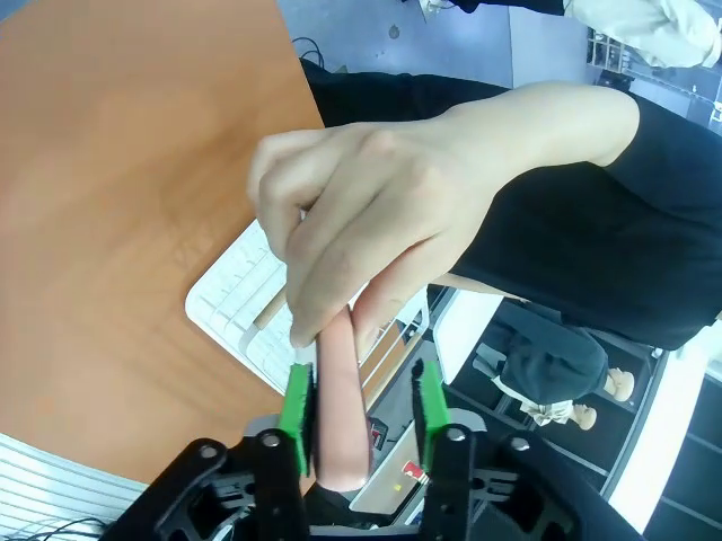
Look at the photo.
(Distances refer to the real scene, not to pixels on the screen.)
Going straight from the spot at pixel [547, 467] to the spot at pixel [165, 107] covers 43.7 cm.
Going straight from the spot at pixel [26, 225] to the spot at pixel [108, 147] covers 11.3 cm.
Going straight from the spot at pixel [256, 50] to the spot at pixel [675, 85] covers 545.2 cm.
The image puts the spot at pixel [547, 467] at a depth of 9.3 cm.
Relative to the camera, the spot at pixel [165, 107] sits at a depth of 36.7 cm.
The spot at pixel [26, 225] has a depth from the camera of 29.2 cm.
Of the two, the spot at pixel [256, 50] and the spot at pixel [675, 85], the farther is the spot at pixel [675, 85].
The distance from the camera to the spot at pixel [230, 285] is 52.8 cm.
